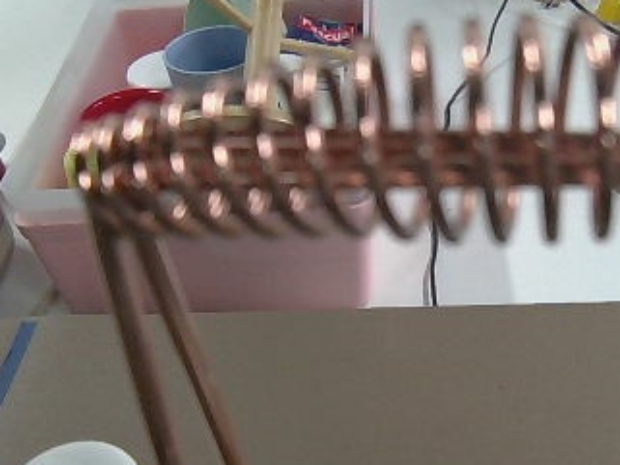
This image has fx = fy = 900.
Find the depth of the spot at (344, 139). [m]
0.083

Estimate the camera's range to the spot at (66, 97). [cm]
71.6

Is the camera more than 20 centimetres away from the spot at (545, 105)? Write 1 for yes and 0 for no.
0

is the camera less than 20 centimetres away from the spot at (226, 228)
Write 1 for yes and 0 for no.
1

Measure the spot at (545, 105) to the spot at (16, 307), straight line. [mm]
665

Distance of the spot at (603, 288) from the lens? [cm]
65.1

